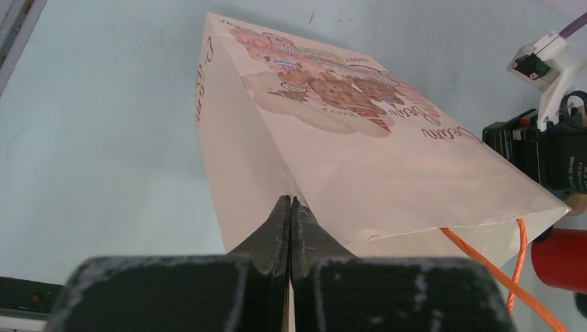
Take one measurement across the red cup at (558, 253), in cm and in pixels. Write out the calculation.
Actual size: about 9.9 cm
Edges: (558, 229), (558, 288)
Size in pixels = 288 - 229 = 59 px
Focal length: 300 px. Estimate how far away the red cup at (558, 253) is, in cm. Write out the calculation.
Depth = focal length * actual size / size in pixels = 300 * 9.9 / 59 = 50.3 cm
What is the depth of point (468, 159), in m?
0.216
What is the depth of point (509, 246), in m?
0.192
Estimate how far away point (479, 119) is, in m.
0.538
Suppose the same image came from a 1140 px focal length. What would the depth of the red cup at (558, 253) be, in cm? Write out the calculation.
Depth = focal length * actual size / size in pixels = 1140 * 9.9 / 59 = 191.3 cm
